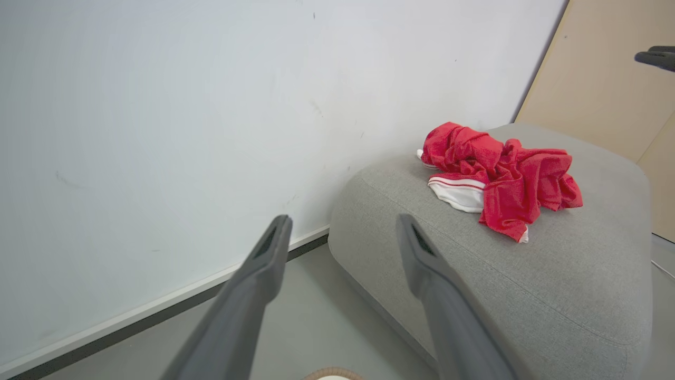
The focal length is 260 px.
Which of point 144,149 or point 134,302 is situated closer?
point 144,149

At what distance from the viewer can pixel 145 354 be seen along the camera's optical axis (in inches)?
19.46

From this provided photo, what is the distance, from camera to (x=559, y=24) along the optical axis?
1.193m

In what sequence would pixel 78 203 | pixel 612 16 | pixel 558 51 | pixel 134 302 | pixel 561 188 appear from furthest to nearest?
pixel 558 51, pixel 612 16, pixel 134 302, pixel 561 188, pixel 78 203

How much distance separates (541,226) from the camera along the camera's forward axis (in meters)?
0.422

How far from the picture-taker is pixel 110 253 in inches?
16.59

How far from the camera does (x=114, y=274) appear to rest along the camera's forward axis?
443mm

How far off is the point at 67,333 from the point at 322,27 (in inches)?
28.70

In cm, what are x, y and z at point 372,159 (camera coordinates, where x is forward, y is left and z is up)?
(77.5, -10.1, 12.6)

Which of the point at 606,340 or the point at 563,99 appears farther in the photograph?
the point at 563,99

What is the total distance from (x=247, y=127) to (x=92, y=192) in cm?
25.5

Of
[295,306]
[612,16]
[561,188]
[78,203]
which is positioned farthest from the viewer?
[612,16]

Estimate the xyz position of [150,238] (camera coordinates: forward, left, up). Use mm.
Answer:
(456, 340, -67)

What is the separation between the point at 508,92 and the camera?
1.224 m

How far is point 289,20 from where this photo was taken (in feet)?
1.401

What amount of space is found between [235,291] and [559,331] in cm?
43.3

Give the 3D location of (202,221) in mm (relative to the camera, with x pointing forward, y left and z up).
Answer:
(512, 271, -42)

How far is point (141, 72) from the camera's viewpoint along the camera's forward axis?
335mm

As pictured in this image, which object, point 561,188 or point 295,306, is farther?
point 295,306

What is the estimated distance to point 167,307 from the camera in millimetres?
536

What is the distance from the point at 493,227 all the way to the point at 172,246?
1.895 ft

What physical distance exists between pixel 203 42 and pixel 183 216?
29.9 cm

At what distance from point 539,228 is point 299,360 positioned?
1.697 ft
